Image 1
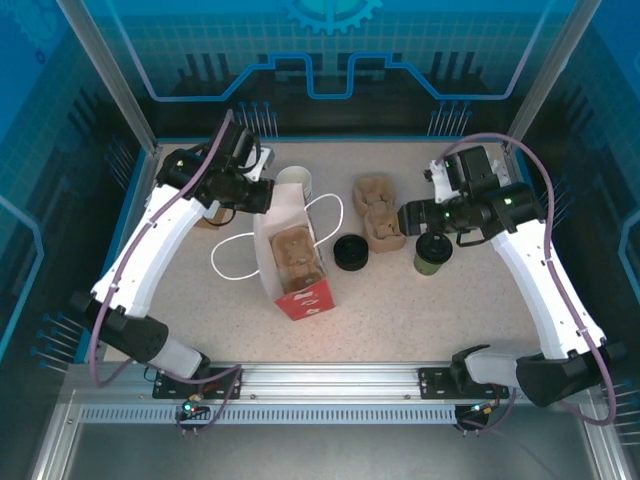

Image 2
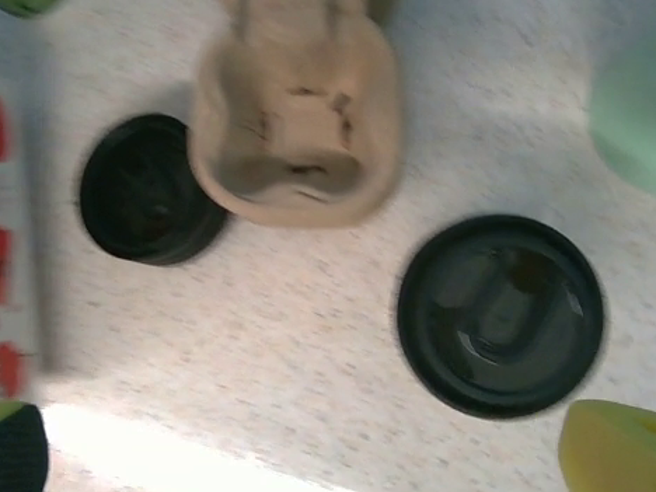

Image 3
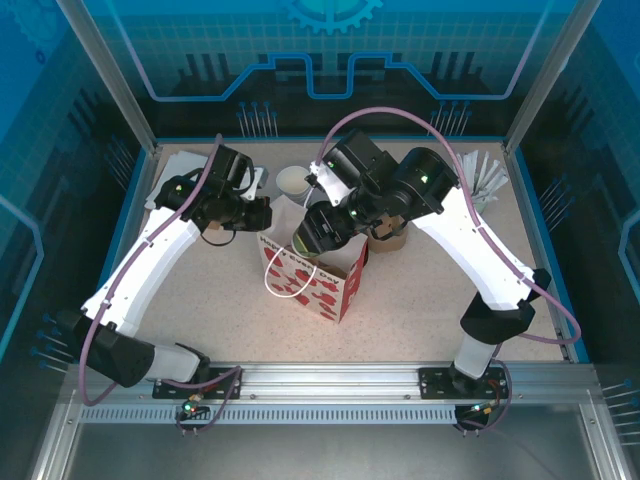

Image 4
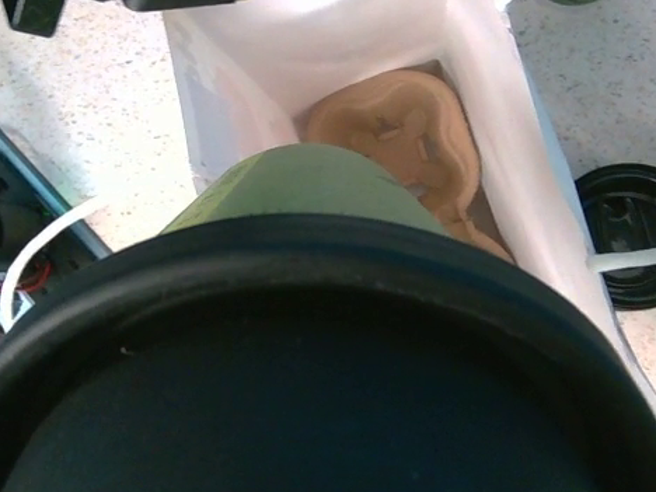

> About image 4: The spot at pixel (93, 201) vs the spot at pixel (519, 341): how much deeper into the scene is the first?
About 41.4 centimetres
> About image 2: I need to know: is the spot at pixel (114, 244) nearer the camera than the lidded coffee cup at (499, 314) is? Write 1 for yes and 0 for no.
0
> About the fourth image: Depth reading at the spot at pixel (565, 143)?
About 40.4 centimetres
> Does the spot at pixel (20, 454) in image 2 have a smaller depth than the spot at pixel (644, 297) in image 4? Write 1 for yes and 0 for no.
1
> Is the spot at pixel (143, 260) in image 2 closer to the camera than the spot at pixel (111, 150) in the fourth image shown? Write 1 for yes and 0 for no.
1
